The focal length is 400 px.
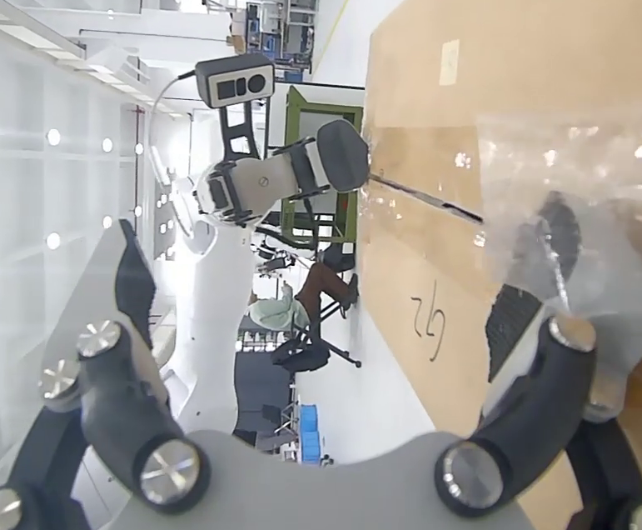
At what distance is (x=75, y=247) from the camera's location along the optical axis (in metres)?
5.689

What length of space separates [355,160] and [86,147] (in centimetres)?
653.5

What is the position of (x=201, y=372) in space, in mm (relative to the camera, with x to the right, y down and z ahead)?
(-140, 123, 487)

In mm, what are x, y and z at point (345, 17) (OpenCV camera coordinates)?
(227, -2615, 3852)

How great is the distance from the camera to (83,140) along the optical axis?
18.166 ft

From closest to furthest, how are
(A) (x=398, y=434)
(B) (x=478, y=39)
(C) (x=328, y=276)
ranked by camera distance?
(B) (x=478, y=39) < (A) (x=398, y=434) < (C) (x=328, y=276)

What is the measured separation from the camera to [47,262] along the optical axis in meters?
5.218

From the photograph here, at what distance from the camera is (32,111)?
462.6 cm

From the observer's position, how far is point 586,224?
3.18 inches

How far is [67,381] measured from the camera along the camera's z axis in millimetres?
82

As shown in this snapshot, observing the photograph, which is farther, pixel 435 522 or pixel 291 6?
pixel 291 6

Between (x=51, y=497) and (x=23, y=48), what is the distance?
6113 mm

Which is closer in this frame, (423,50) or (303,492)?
(303,492)

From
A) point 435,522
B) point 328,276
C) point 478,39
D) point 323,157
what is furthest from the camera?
point 328,276

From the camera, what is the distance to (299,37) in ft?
18.370

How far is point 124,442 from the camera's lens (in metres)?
0.068

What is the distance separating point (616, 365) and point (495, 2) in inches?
5.26

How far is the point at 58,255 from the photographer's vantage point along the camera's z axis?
5390mm

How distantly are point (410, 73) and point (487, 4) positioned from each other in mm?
85

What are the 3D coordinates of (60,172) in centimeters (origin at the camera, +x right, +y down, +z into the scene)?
(-350.8, -122.1, 521.0)

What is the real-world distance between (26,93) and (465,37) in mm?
5963

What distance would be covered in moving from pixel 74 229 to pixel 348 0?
477.6 cm

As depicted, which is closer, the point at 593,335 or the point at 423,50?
the point at 593,335
